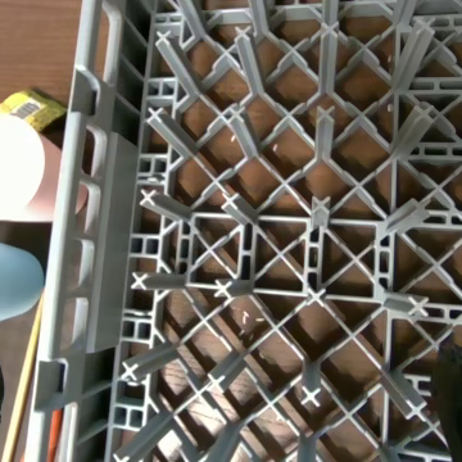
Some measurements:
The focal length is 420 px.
<question>How far must I push the gripper forward so the fingertips line up with the pale pink cup?
(a) 462 millimetres
(b) 1006 millimetres
(c) 212 millimetres
(d) 2191 millimetres</question>
<answer>(c) 212 millimetres</answer>
<question>lateral delta fingertips to the pale pink cup
(a) right by 153 millimetres
(b) left by 153 millimetres</question>
<answer>(b) left by 153 millimetres</answer>
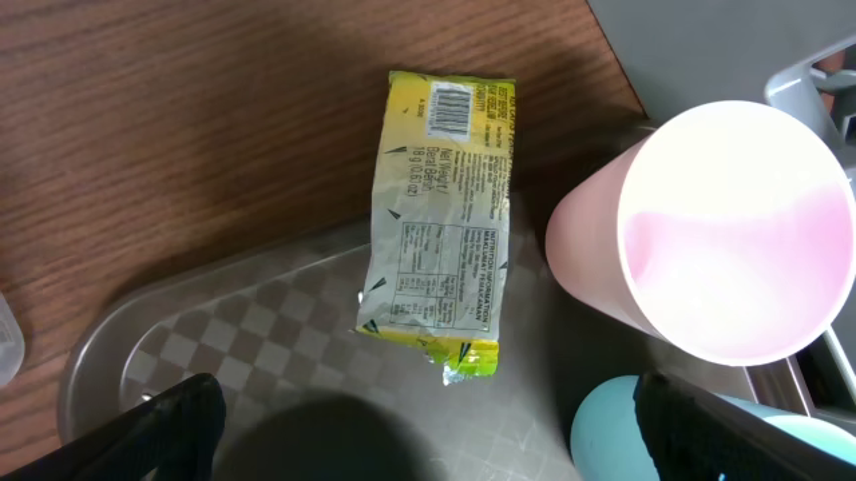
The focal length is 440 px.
<question>How far must I push the gripper forward so the fingertips line up with the pale pink cup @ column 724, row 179?
(a) 60 millimetres
(b) 29 millimetres
(c) 14 millimetres</question>
<answer>(a) 60 millimetres</answer>
<question>lateral delta fingertips to the pale pink cup
(a) right by 93 millimetres
(b) left by 93 millimetres</question>
<answer>(a) right by 93 millimetres</answer>
